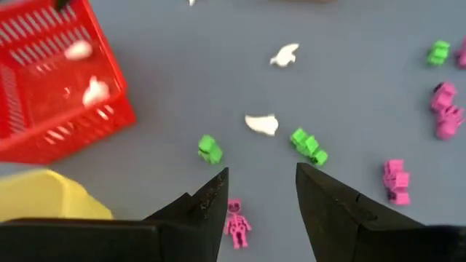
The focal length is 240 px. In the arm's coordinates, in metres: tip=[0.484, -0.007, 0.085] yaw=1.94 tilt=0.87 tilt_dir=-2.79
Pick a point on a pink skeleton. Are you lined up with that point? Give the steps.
Pink skeleton: at (237, 226)
Where the gripper would land if lowered straight down: (246, 212)
Offset right in the picture ≈ -0.007 m
Offset up in the picture ≈ -0.011 m
Picture right, in the arm's axes = (cos(yaw), sin(yaw)) = (cos(1.94), sin(1.94)) = (-0.361, 0.933)
Picture up, in the arm's axes = (-sin(yaw), cos(yaw)) = (-0.933, -0.361)
Move = offset right × picture right + offset up × picture up = -0.007 × (-0.361, 0.933) + (-0.011) × (-0.933, -0.361) = (0.013, -0.003) m
Target = tip + move = (0.484, -0.007) + (0.013, -0.003) = (0.497, -0.010) m
Length of the move = √(0.013² + (-0.003)²) = 0.013 m
Lined up (within 0.02 m)? 0.013 < 0.02, so yes
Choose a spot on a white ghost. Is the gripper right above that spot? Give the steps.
White ghost: at (285, 57)
Where the gripper would land if lowered straight down: (246, 212)
Offset right in the picture ≈ 0.044 m
Offset up in the picture ≈ 0.153 m
Picture right, in the arm's axes = (cos(yaw), sin(yaw)) = (cos(1.94), sin(1.94)) = (-0.361, 0.933)
Picture up, in the arm's axes = (-sin(yaw), cos(yaw)) = (-0.933, -0.361)
Move = offset right × picture right + offset up × picture up = 0.044 × (-0.361, 0.933) + 0.153 × (-0.933, -0.361) = (-0.159, -0.014) m
Target = tip + move = (0.484, -0.007) + (-0.159, -0.014) = (0.325, -0.021) m
Length of the move = √((-0.159)² + (-0.014)²) = 0.160 m
Lined up (within 0.02 m)? 0.160 ≥ 0.02, so no
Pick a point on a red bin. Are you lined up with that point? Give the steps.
Red bin: at (51, 126)
Where the gripper would land if lowered straight down: (246, 212)
Offset right in the picture ≈ -0.135 m
Offset up in the picture ≈ 0.046 m
Picture right, in the arm's axes = (cos(yaw), sin(yaw)) = (cos(1.94), sin(1.94)) = (-0.361, 0.933)
Picture up, in the arm's axes = (-sin(yaw), cos(yaw)) = (-0.933, -0.361)
Move = offset right × picture right + offset up × picture up = -0.135 × (-0.361, 0.933) + 0.046 × (-0.933, -0.361) = (0.006, -0.143) m
Target = tip + move = (0.484, -0.007) + (0.006, -0.143) = (0.490, -0.150) m
Length of the move = √(0.006² + (-0.143)²) = 0.143 m
Lined up (within 0.02 m)? 0.143 ≥ 0.02, so no
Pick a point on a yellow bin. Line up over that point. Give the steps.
Yellow bin: at (39, 193)
Where the gripper would land if lowered straight down: (246, 212)
Offset right in the picture ≈ -0.125 m
Offset up in the picture ≈ 0.000 m
Picture right, in the arm's axes = (cos(yaw), sin(yaw)) = (cos(1.94), sin(1.94)) = (-0.361, 0.933)
Picture up, in the arm's axes = (-sin(yaw), cos(yaw)) = (-0.933, -0.361)
Move = offset right × picture right + offset up × picture up = -0.125 × (-0.361, 0.933) + 0.000 × (-0.933, -0.361) = (0.045, -0.117) m
Target = tip + move = (0.484, -0.007) + (0.045, -0.117) = (0.529, -0.124) m
Length of the move = √(0.045² + (-0.117)²) = 0.125 m
Already lined up (within 0.02 m)? 0.125 ≥ 0.02, so no
